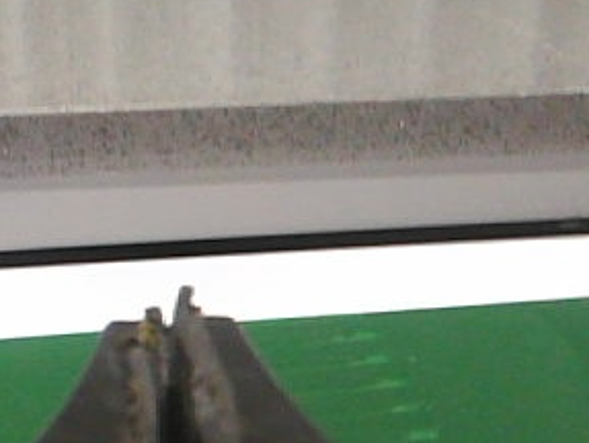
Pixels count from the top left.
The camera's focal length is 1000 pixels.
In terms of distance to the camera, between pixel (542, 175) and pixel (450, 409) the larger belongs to pixel (542, 175).
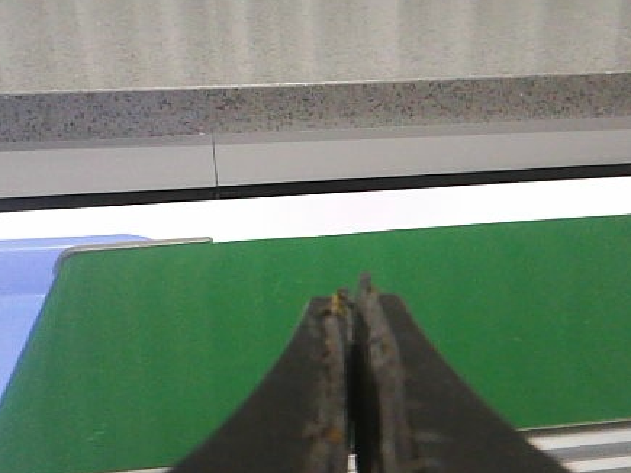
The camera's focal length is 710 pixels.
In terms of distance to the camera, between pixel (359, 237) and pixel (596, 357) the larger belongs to pixel (359, 237).
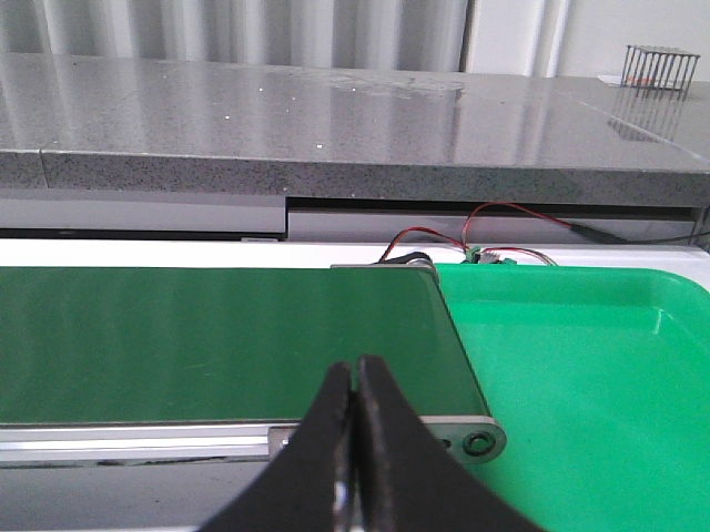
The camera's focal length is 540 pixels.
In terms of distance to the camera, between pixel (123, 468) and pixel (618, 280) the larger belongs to pixel (618, 280).
